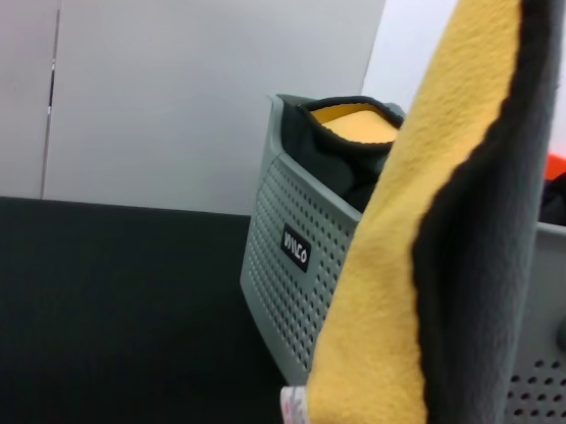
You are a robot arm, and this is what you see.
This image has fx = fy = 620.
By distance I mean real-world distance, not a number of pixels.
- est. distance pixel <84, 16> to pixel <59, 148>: 15.3 centimeters
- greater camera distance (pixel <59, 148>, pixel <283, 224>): pixel <59, 148>
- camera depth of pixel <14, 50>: 67.2 centimeters
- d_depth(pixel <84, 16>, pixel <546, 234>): 40.1 centimeters
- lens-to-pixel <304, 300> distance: 43.6 centimeters
